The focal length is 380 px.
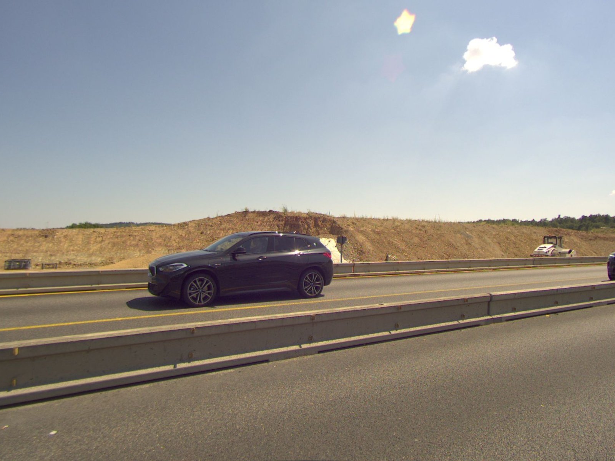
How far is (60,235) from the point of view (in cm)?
4625

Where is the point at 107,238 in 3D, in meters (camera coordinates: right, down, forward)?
(-25.00, 0.93, 47.40)

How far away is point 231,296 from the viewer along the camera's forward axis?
807 cm

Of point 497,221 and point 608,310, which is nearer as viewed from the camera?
point 608,310

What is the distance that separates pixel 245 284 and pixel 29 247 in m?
46.9

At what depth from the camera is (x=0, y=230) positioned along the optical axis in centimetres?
4468

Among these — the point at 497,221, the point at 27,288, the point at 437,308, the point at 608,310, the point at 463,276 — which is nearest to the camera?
the point at 437,308

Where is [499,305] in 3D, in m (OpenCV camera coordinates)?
(3.53, 1.32, 6.95)

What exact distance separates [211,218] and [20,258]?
21.6 metres

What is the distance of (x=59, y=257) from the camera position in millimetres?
42582

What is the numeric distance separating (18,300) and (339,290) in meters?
6.90

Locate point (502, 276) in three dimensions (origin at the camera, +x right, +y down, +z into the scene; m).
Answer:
(7.01, 1.60, 13.57)

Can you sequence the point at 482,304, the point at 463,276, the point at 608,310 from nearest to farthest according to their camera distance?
the point at 482,304
the point at 608,310
the point at 463,276

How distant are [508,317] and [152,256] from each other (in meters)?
40.0

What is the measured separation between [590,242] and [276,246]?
9159 cm

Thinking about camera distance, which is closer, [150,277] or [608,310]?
[608,310]

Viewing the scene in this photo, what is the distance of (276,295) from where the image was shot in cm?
875

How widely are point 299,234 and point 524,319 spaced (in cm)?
4053

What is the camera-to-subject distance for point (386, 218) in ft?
184

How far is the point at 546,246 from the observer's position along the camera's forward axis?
40.6m

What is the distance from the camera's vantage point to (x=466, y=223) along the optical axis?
65069mm

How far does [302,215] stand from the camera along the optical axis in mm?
50479

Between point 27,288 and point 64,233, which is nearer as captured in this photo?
point 27,288
